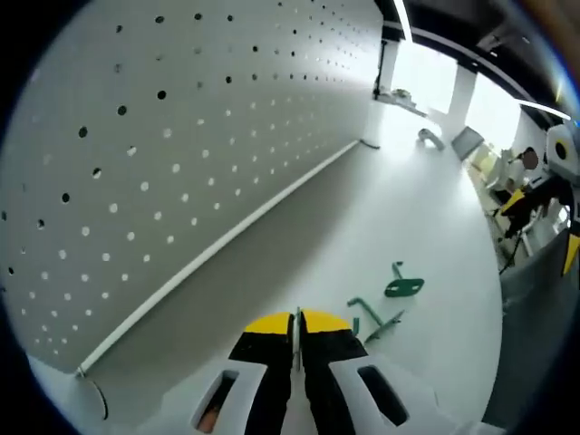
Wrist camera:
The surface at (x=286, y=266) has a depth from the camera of 18.2cm.
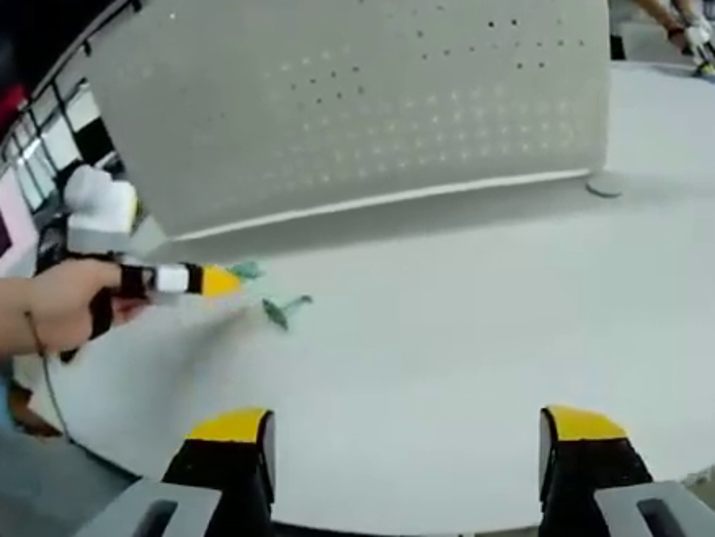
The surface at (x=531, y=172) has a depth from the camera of 38.4cm.
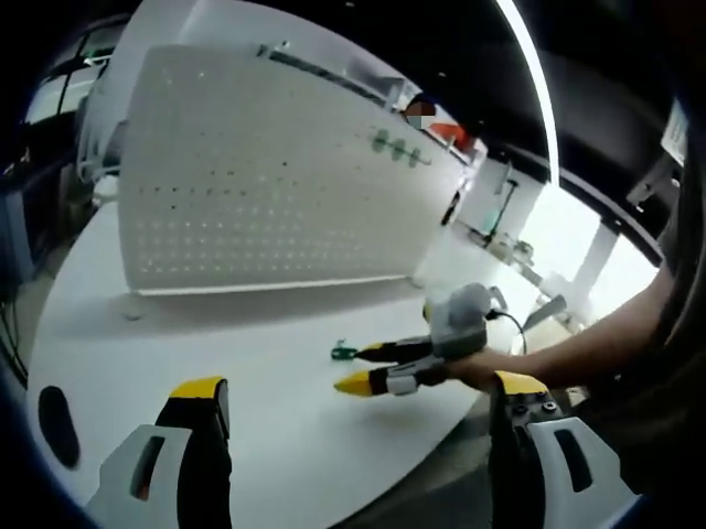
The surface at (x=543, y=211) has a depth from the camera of 386.2cm.
